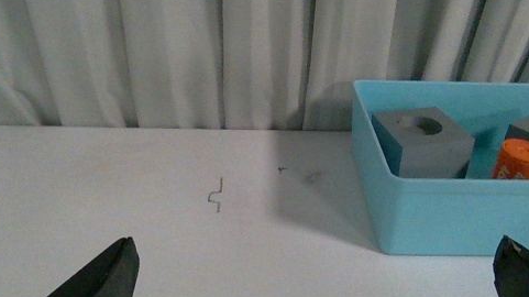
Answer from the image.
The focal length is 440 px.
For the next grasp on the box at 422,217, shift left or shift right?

right

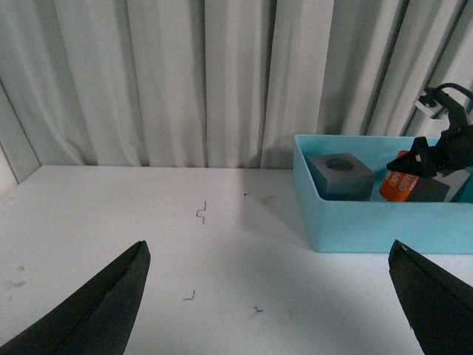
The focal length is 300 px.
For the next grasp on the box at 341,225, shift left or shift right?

right

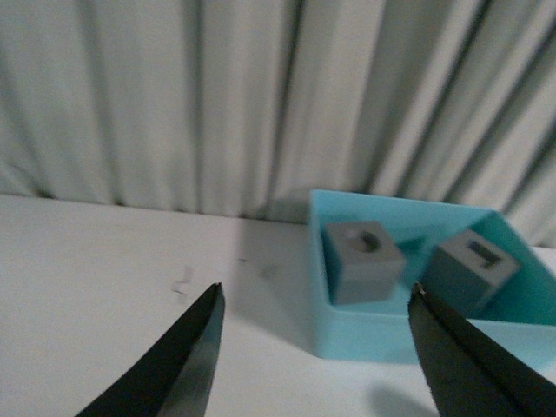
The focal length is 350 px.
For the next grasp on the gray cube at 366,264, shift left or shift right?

right

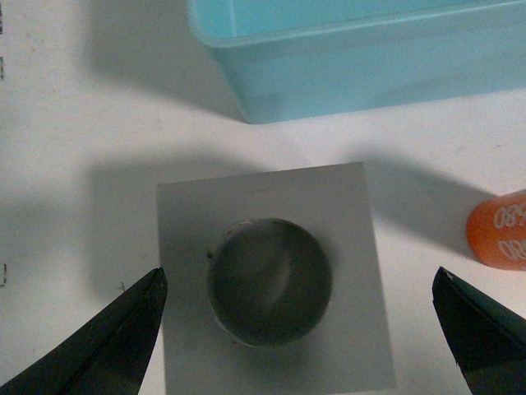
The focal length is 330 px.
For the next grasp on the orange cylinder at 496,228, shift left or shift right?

right

